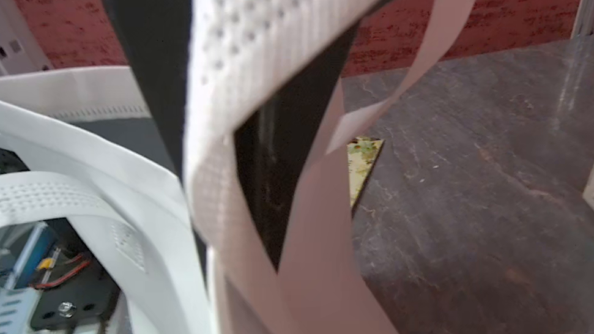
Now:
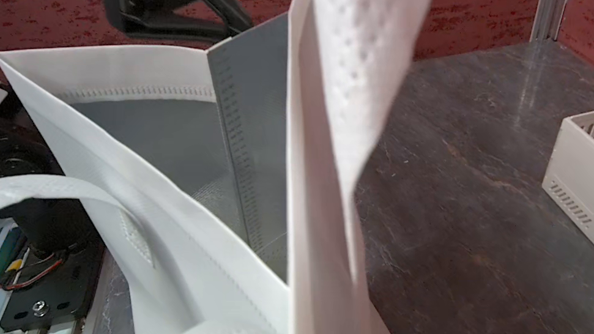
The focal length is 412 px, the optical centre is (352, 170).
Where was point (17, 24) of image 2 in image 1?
[54, 25]
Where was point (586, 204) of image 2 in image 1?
out of view
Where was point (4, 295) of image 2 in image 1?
[34, 293]
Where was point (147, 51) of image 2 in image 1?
moved
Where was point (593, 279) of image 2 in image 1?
out of view
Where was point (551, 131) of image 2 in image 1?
out of view
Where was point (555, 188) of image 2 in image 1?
out of view
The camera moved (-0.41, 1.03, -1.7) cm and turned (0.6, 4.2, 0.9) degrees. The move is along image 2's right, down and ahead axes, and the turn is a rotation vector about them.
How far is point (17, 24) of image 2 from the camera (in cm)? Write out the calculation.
Match in image 1: (54, 25)
Lens distortion: small, but non-square pixels can throw off triangulation
Estimated depth ≈ 58.5 cm
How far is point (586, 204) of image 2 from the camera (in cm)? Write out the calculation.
Match in image 1: out of view, so can't triangulate
Estimated depth ≈ 40.7 cm
